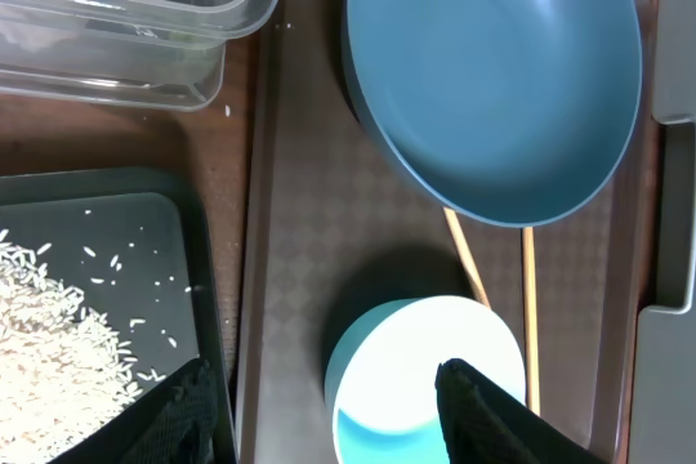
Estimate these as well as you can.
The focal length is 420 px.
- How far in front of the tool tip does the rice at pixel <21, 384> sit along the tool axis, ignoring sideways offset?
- Around 2.7 in.
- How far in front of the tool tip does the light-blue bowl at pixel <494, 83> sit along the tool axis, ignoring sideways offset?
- Around 8.8 in.
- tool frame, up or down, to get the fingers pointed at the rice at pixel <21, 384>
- Down.
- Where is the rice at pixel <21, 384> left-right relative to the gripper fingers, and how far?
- Left 5.4 in.
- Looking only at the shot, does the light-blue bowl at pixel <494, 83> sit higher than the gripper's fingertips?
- Yes.
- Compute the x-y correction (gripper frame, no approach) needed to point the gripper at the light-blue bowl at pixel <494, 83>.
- Right 4.5 in, up 1.6 in.
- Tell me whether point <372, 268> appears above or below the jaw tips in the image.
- Above.
